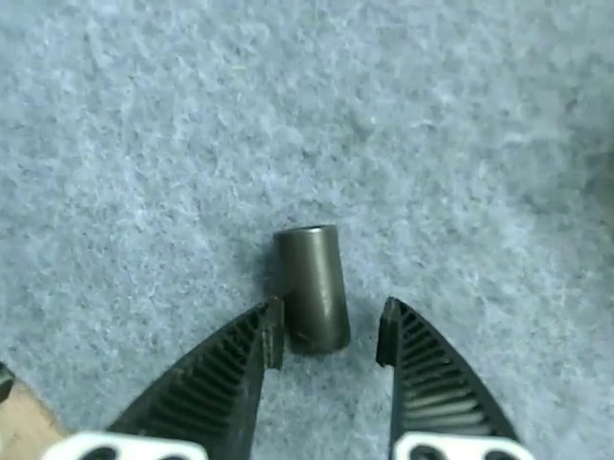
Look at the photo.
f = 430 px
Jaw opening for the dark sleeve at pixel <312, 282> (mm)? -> 17 millimeters
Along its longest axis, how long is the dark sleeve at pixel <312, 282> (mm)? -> 34 millimeters
